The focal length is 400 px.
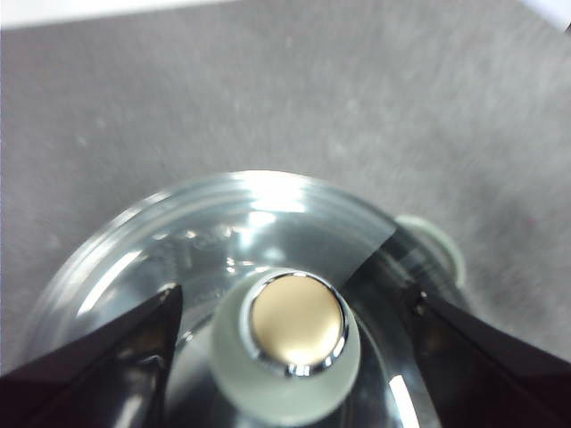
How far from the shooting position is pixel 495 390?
0.082 m

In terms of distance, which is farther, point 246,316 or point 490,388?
point 246,316

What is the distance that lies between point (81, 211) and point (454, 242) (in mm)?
388

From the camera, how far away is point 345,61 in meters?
0.602

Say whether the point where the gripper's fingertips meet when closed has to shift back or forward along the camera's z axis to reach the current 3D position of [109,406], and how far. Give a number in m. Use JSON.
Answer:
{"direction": "back", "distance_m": 0.046}

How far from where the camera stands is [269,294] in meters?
0.173

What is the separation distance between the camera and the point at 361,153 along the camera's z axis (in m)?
0.502

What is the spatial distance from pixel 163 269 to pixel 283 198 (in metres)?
0.091

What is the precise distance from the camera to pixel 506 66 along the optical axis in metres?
0.671

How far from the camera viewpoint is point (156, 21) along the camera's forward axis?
1.884 ft

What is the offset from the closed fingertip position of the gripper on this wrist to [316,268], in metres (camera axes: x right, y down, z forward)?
(0.018, 0.013, 0.161)

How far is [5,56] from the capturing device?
1.606 feet

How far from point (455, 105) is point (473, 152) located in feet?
0.291

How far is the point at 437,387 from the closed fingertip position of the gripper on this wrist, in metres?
0.050

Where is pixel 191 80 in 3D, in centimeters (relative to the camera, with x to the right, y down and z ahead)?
(-12.9, -17.2, 52.0)

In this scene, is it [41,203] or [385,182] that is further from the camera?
[385,182]

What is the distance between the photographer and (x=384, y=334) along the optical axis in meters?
0.299

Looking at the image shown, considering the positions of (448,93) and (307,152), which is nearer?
(307,152)

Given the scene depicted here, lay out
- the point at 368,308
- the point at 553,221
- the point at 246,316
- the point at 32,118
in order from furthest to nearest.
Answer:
1. the point at 553,221
2. the point at 32,118
3. the point at 368,308
4. the point at 246,316

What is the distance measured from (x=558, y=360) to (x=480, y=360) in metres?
0.015

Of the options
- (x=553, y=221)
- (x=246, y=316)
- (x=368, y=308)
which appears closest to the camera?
(x=246, y=316)

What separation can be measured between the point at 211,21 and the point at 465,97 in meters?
0.390

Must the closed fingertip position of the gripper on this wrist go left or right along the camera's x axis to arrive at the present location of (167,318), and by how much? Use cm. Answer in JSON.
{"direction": "left", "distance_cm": 3.5}

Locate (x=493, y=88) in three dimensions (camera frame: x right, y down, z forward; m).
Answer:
(0.310, -0.194, 0.627)

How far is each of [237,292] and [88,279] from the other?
88mm

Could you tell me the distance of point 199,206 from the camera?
0.843ft

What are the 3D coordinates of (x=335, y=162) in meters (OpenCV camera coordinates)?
(0.052, -0.062, 0.486)
